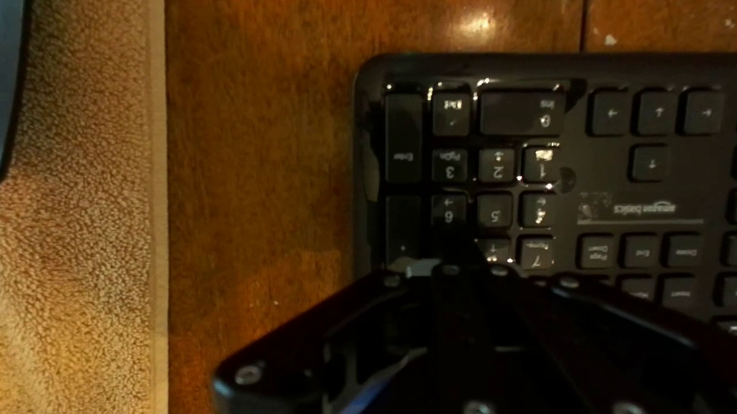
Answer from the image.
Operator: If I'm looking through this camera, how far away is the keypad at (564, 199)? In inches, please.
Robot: 6.9 inches
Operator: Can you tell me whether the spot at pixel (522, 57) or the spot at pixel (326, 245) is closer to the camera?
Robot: the spot at pixel (522, 57)
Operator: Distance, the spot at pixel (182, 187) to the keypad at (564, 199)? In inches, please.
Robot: 6.5 inches
